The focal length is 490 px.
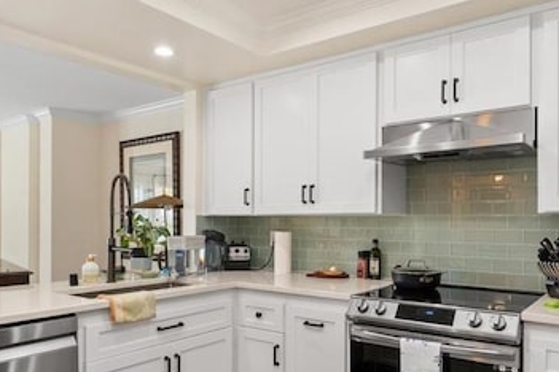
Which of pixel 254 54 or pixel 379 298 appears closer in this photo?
pixel 379 298

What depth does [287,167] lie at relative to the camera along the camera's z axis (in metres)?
3.16

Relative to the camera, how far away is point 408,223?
2.94 metres

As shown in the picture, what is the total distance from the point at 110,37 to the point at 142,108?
2.91 metres

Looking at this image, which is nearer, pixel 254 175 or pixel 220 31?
pixel 220 31

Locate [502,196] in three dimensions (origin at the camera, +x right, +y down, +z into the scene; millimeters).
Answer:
(1235, 59, 2580)

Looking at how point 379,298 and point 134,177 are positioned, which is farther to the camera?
point 134,177

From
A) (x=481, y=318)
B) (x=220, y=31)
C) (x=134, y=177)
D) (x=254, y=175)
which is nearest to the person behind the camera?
(x=481, y=318)

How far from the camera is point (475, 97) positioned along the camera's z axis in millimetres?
2395

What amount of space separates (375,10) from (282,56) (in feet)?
2.19

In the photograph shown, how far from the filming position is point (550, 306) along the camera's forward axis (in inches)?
76.6

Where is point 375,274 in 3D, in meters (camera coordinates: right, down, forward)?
(0.61, 0.56, 2.97)

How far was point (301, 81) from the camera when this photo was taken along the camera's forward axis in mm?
3132

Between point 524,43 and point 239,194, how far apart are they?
1982 mm

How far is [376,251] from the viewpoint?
301 cm

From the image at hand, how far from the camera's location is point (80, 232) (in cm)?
601

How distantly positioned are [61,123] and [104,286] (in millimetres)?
3707

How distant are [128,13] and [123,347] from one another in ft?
5.25

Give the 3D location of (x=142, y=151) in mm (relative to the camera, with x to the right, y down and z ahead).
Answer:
(-1480, -356, 5542)

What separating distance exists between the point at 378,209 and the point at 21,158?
5135 millimetres

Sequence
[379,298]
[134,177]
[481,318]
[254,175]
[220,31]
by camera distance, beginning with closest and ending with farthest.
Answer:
[481,318], [379,298], [220,31], [254,175], [134,177]

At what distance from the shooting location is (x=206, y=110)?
3.70m

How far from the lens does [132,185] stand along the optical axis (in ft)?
18.4
